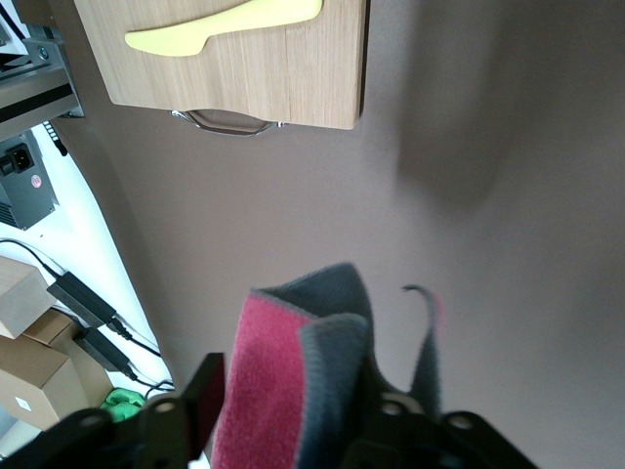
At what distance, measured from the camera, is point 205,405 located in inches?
5.27

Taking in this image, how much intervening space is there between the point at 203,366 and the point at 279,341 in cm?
3.1

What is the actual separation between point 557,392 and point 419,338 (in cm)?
16.3

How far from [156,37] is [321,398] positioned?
301mm

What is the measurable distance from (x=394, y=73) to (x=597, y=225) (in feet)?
0.65

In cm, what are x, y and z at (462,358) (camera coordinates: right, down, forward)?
(17.2, 14.2, 43.7)

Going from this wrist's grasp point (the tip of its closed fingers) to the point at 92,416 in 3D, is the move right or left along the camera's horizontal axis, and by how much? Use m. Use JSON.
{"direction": "left", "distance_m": 0.053}

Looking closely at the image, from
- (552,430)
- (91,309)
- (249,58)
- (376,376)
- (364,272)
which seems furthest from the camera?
(91,309)

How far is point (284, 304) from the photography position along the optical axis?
0.532 feet

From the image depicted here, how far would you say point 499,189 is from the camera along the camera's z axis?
30.3 cm

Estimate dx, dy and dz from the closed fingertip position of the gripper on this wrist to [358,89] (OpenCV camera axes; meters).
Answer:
(0.044, -0.170, 0.119)

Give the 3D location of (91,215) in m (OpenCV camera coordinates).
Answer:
(-0.301, -0.028, 0.504)

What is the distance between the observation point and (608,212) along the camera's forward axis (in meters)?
0.29

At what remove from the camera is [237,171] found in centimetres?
37.5

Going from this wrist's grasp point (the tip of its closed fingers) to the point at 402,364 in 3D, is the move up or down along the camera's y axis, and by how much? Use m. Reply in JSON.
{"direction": "down", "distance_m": 0.104}

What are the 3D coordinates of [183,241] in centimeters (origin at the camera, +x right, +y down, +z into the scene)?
(-16.4, 0.7, 47.1)

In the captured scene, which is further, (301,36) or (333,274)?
(301,36)

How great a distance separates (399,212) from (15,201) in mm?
455

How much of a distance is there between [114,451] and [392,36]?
0.906 ft

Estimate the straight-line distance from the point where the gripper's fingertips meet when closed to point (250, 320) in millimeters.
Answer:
29

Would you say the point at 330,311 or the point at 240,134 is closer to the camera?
the point at 330,311

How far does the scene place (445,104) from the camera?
27.8 cm

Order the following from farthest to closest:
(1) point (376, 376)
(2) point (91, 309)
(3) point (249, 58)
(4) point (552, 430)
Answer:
(2) point (91, 309), (4) point (552, 430), (3) point (249, 58), (1) point (376, 376)

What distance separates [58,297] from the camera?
0.64 meters

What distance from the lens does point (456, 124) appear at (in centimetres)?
28.4

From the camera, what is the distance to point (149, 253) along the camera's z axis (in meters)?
0.51

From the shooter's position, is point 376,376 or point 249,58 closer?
point 376,376
